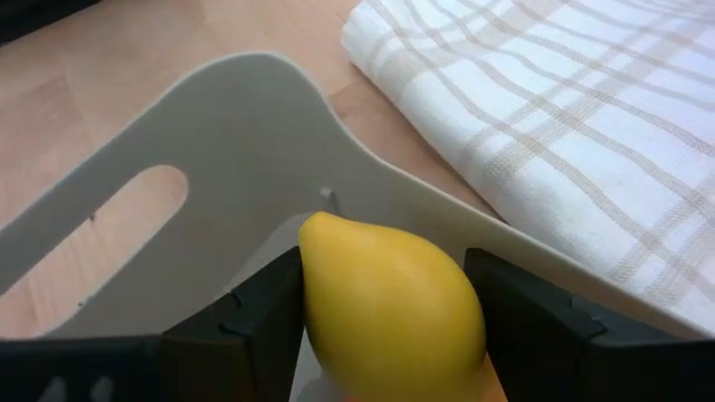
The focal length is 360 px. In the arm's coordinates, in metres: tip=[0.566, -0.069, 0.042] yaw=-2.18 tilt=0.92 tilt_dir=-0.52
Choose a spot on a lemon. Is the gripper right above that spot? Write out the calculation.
Lemon: pixel (390, 307)
Where the gripper would land: (393, 267)
Offset right in the picture ≈ -0.001 m
Offset up in the picture ≈ -0.020 m
Picture right, in the arm's axes = (cos(yaw), sin(yaw)) = (cos(-2.18), sin(-2.18)) = (-0.572, -0.820)
Picture up, in the arm's axes = (-sin(yaw), cos(yaw)) = (0.820, -0.572)
Move = offset right × picture right + offset up × picture up = -0.001 × (-0.572, -0.820) + (-0.020) × (0.820, -0.572) = (-0.016, 0.012) m
New position = tip + move = (0.566, -0.069) + (-0.016, 0.012) = (0.550, -0.057) m
Distance to move = √((-0.016)² + 0.012²) = 0.02000 m
Lined up (within 0.02 m)? 0.02000 ≥ 0.02, so no
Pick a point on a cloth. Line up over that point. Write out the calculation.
Cloth: pixel (560, 123)
Where the gripper would land: (393, 267)
Offset right in the picture ≈ 0.067 m
Offset up in the picture ≈ 0.059 m
Picture right, in the arm's axes = (cos(yaw), sin(yaw)) = (cos(-2.18), sin(-2.18)) = (-0.572, -0.820)
Picture up, in the arm's axes = (-sin(yaw), cos(yaw)) = (0.820, -0.572)
Move = offset right × picture right + offset up × picture up = 0.067 × (-0.572, -0.820) + 0.059 × (0.820, -0.572) = (0.010, -0.089) m
New position = tip + move = (0.566, -0.069) + (0.010, -0.089) = (0.576, -0.158) m
Distance to move = √(0.010² + (-0.089)²) = 0.090 m
Lined up already (within 0.02 m)? 0.090 ≥ 0.02, so no
